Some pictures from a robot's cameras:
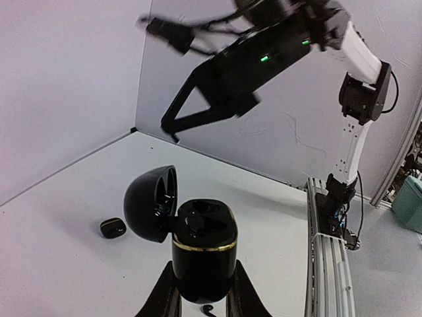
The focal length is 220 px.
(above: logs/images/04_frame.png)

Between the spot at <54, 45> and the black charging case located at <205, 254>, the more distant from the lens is the spot at <54, 45>.
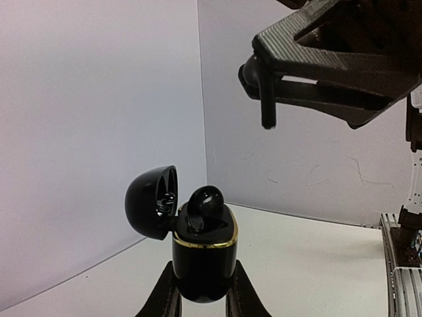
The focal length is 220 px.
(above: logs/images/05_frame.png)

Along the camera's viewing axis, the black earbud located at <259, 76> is 7.7 cm out.
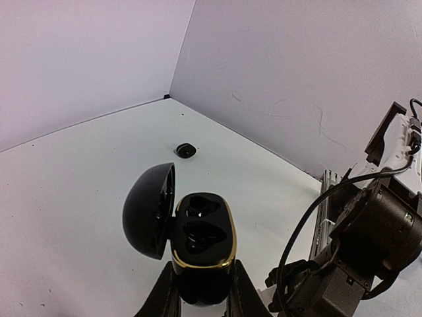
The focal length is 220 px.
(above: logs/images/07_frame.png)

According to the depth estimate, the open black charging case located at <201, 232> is 8.2 cm from the camera.
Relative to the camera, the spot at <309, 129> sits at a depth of 76.3 cm.
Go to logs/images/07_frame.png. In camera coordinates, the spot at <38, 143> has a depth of 46.9 cm.
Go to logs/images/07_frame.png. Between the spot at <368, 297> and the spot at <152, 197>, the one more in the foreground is the spot at <152, 197>.
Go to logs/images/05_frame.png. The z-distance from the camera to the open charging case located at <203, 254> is 7.0 cm.
